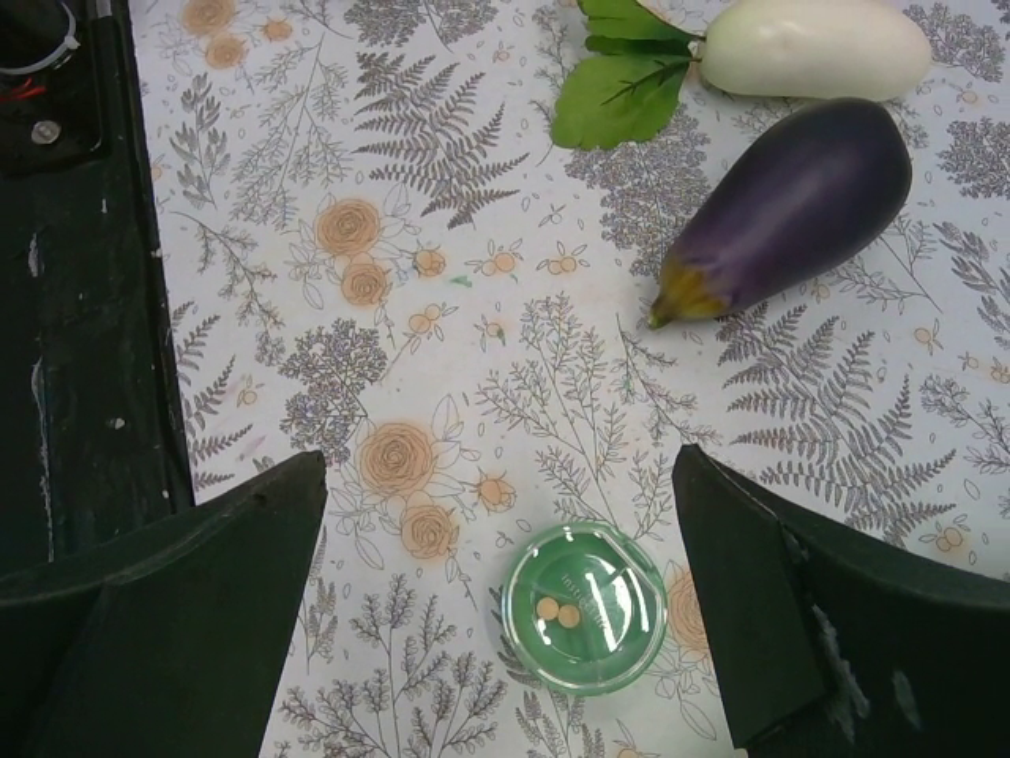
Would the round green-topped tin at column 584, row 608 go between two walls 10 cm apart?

yes

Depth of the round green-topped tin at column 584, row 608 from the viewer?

28.6 cm

